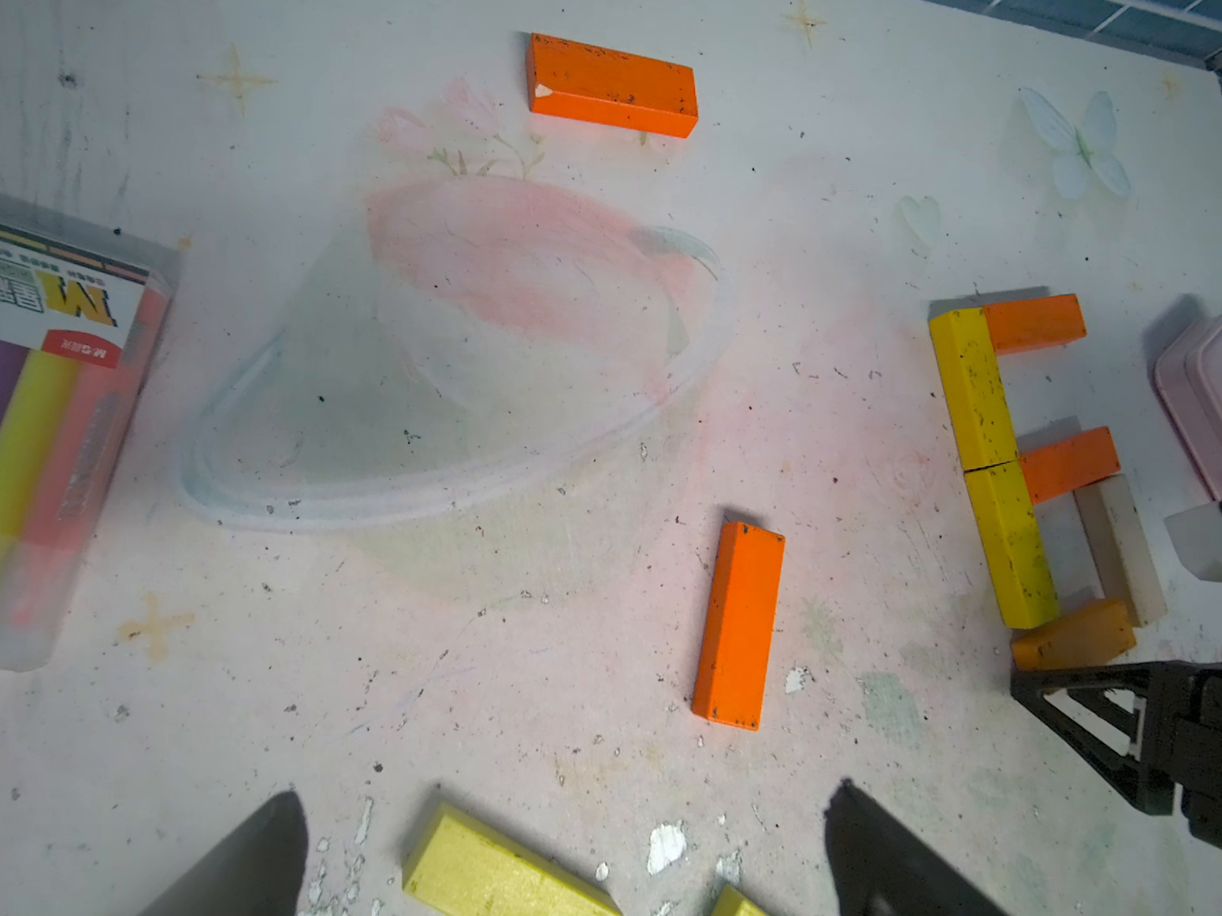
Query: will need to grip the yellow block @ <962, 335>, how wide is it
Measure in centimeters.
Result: 3.3 cm
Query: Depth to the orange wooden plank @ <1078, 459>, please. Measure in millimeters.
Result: 329 mm
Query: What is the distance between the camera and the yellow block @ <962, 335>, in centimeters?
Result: 31.3 cm
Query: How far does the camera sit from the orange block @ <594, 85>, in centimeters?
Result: 26.5 cm
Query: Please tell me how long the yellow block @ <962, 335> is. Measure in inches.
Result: 3.5 in
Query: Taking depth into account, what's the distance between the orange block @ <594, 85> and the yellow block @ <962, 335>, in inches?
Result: 9.8 in
